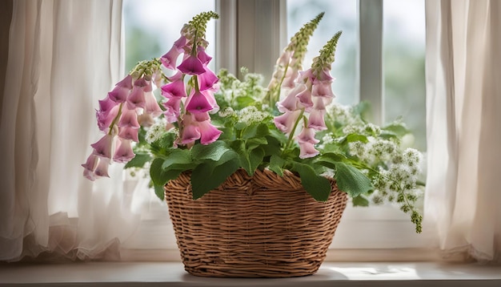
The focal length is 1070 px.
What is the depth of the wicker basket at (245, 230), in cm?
166.5
